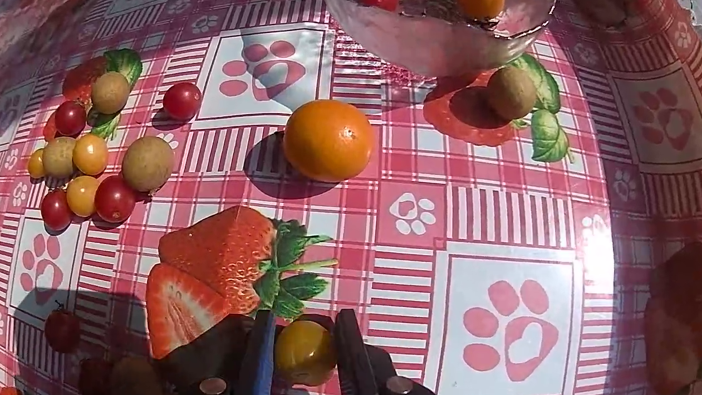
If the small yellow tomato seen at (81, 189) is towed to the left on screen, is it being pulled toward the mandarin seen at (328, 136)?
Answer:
no
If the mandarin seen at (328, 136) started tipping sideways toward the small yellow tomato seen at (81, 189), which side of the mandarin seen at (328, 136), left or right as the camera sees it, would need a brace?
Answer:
left
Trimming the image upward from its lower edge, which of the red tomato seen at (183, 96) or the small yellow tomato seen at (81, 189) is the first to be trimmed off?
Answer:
the small yellow tomato
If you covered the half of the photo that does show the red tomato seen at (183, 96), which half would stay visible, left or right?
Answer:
right
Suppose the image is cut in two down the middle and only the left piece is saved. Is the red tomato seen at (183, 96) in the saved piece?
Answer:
yes
